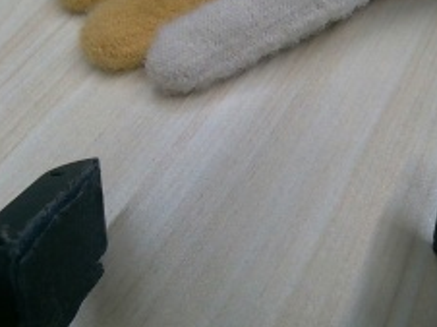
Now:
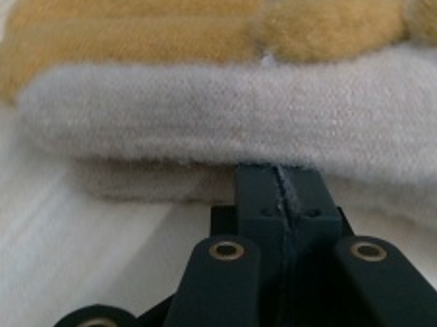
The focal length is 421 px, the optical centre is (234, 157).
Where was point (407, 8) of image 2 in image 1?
out of view
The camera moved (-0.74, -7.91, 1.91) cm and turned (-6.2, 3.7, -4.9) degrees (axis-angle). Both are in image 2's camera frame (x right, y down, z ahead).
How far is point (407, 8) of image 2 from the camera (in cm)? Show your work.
Same point in image 1: out of view, so can't triangulate
Depth ≈ 9.3 cm
